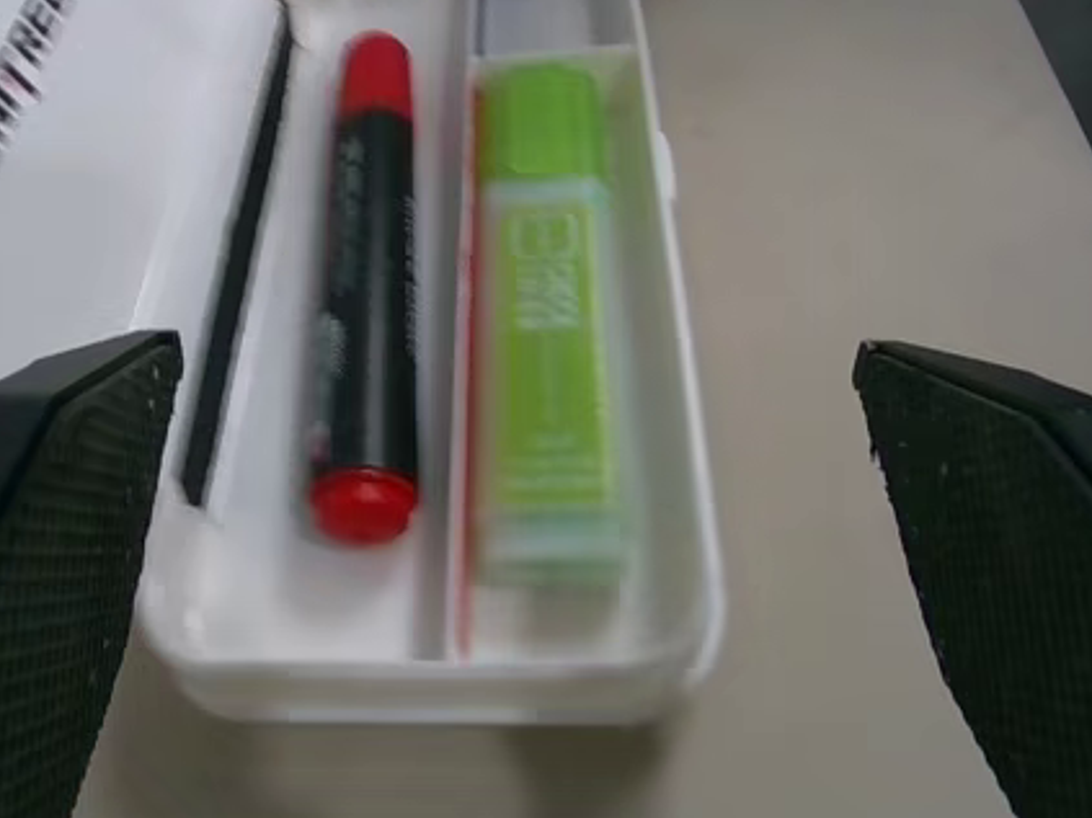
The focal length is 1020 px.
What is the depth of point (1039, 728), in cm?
7.2
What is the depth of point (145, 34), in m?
0.211
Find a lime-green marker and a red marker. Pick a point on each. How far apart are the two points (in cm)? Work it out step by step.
Lime-green marker: pixel (548, 321), depth ≈ 17.7 cm
Red marker: pixel (360, 316), depth ≈ 18.2 cm
Offset across the image ≈ 3.3 cm
Depth offset = 18.2 − 17.7 = 0.5 cm
Straight-line distance = √(offset across the image² + depth offset²) = √(3.3² + 0.5²) = 3.3 cm
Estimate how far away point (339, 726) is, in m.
0.159
